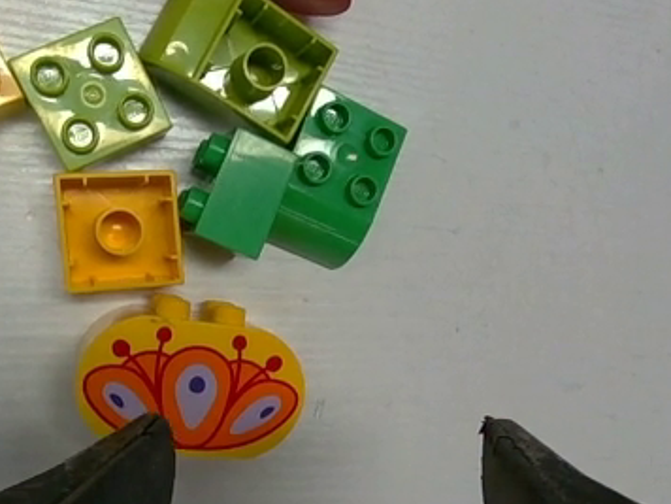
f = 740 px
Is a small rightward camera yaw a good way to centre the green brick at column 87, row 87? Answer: no
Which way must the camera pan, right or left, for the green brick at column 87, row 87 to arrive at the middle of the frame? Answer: left
